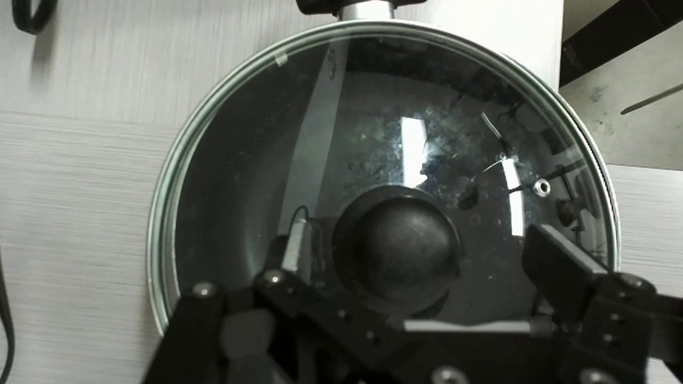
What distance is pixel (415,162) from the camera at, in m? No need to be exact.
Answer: Around 0.23 m
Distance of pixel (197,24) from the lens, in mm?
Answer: Around 330 mm
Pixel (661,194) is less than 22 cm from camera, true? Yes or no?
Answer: No
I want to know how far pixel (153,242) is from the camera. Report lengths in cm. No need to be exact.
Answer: Around 20 cm
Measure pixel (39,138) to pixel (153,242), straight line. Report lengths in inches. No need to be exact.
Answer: Around 8 in
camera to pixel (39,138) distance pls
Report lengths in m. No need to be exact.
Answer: Around 0.33 m
